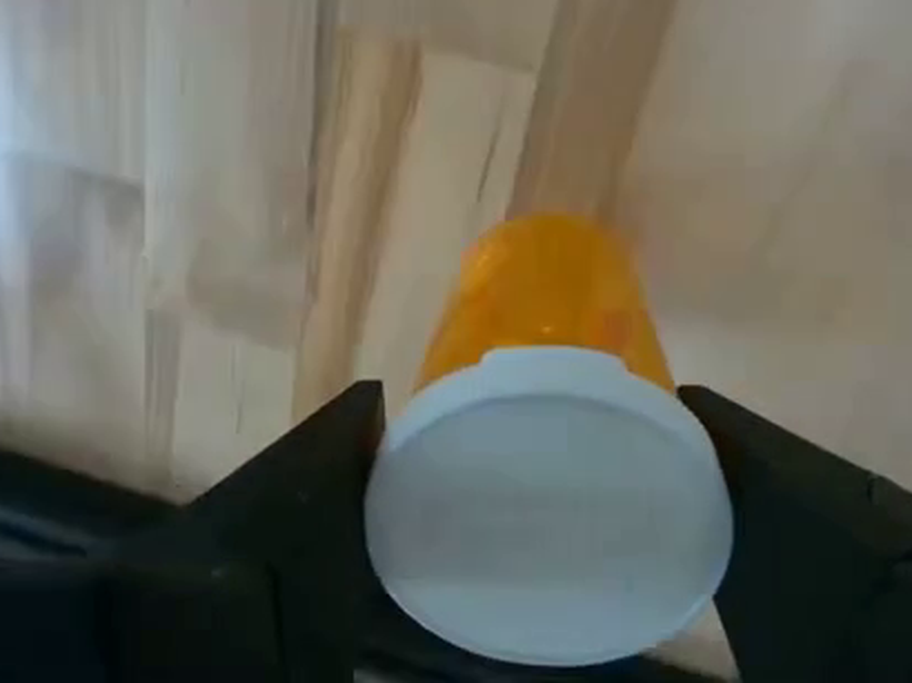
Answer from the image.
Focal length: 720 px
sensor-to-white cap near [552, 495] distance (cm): 7.9
